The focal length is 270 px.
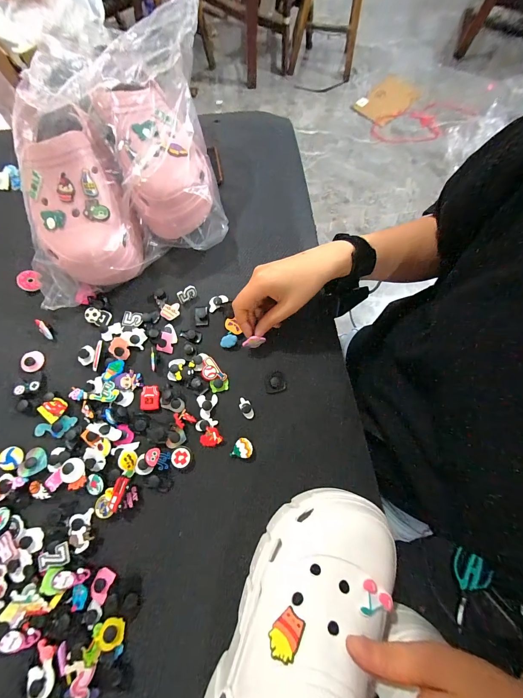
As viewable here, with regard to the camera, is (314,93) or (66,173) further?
(314,93)

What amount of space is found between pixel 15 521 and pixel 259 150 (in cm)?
59.3

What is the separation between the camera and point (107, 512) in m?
0.29

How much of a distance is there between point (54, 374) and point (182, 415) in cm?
16.9

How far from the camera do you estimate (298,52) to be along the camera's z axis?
5.740 feet

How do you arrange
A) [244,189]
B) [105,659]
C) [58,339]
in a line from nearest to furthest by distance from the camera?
[105,659]
[58,339]
[244,189]

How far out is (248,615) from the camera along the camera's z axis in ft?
0.77

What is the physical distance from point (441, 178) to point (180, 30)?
6.126 feet

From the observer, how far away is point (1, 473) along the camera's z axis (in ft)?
0.97

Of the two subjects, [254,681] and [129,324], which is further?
[129,324]

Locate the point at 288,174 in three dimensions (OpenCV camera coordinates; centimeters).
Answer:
(4.4, -28.8, 44.2)

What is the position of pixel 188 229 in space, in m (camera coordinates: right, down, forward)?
(-0.099, -0.161, 0.356)

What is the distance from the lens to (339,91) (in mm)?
1661

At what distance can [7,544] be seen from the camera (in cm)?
27.7

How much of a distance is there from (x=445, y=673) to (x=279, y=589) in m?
0.11

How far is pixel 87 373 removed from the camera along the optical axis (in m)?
0.33

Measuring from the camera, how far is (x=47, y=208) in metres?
0.30

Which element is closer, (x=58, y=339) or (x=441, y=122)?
(x=58, y=339)

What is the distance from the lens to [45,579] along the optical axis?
263 mm

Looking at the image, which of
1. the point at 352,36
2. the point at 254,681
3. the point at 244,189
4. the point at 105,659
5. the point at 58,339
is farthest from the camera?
the point at 352,36

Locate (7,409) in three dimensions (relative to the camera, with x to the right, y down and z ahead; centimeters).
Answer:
(-30.3, 7.1, 31.6)

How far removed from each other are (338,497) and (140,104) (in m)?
0.48

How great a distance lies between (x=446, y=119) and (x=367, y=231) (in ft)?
3.42
